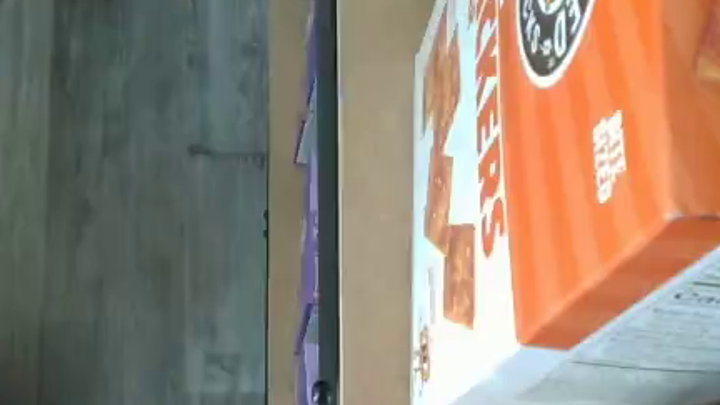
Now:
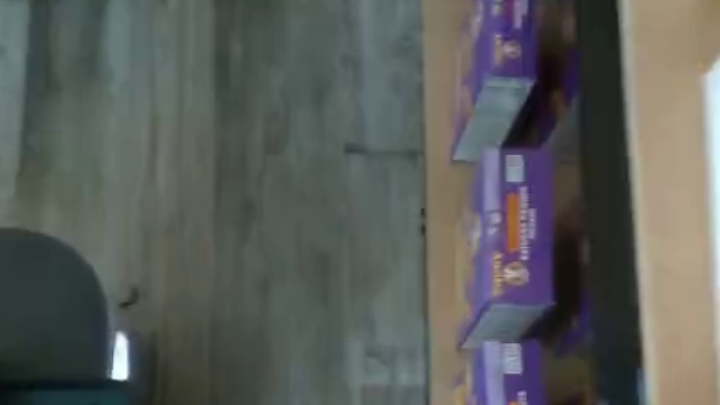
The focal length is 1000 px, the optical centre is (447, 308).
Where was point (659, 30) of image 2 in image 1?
[370, 10]
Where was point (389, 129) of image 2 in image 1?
[236, 131]
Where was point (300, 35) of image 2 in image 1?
[145, 34]
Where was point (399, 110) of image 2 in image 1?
[247, 113]
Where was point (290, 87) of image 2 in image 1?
[132, 87]
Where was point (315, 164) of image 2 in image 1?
[157, 165]
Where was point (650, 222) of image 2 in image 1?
[350, 203]
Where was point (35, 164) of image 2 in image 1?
out of view
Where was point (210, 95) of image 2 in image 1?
[46, 93]
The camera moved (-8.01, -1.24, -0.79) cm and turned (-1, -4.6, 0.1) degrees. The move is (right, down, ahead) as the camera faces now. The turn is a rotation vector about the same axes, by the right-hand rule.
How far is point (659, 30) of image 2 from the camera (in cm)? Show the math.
In image 1: (370, 10)
Lens distortion: small
Without the rotation = (370, 10) rotated by (1, 4.6, -0.1) degrees = (450, -8)
Disparity in x = 450 - 659 = -209 px
Pixels from centre = 450 - 447 = 3 px
Depth = (focal length × move right - pixels from centre × move ahead) / disparity = (1000 × (-8.01) - 3 × (-0.79)) / (-209) = (-8010 - (-2.37)) / (-209) = -8007.63 / (-209) = 38.3 cm
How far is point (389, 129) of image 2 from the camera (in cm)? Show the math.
In image 1: (236, 131)
Lens distortion: small
Without the rotation = (236, 131) rotated by (1, 4.6, -0.1) degrees = (318, 116)
Disparity in x = 318 - 389 = -71 px
Pixels from centre = 318 - 447 = -129 px
Depth = (focal length × move right - pixels from centre × move ahead) / disparity = (1000 × (-8.01) - (-129) × (-0.79)) / (-71) = (-8010 - 101.91) / (-71) = -8111.91 / (-71) = 114.3 cm
